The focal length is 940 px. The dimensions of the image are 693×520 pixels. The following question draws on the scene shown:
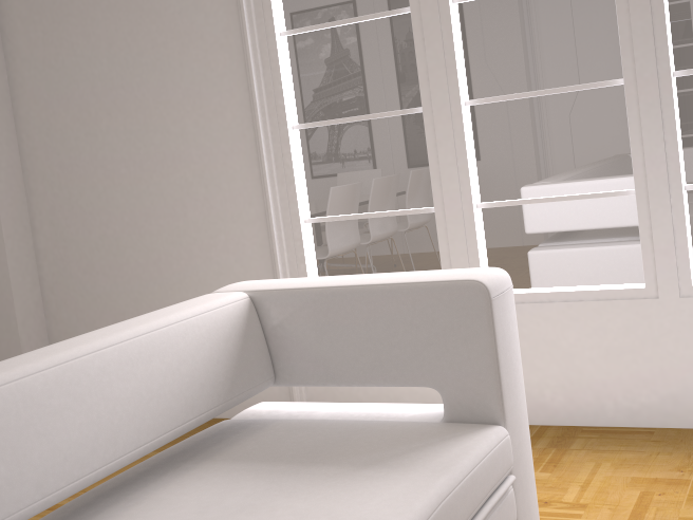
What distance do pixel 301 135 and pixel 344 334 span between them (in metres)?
1.87

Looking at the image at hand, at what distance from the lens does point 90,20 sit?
4422 millimetres

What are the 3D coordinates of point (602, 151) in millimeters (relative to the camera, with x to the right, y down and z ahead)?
(962, -407, 3480)

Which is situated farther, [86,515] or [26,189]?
[26,189]

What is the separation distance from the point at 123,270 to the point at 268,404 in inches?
83.8

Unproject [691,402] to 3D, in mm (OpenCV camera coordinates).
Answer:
(1269, 522, 3439)

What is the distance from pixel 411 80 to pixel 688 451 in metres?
1.75

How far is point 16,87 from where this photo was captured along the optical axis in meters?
4.70

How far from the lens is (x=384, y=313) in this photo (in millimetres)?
2284

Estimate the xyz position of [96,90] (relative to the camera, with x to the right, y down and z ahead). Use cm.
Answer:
(-119, -81, 447)

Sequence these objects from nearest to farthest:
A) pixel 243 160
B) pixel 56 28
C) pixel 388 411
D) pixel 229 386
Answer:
pixel 229 386
pixel 388 411
pixel 243 160
pixel 56 28

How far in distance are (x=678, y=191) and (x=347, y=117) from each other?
1.38 metres

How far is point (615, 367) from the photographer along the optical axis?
3.55 m

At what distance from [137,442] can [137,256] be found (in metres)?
2.63

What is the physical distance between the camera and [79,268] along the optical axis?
470cm

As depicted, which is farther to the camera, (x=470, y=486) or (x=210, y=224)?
(x=210, y=224)

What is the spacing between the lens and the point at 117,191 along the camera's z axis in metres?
4.51

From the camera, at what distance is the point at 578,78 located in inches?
137

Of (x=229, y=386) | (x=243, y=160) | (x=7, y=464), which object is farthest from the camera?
(x=243, y=160)

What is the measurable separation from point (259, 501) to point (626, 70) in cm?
223

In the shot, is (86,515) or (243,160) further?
(243,160)

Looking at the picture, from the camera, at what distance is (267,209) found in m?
4.12

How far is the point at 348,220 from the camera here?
4023 mm
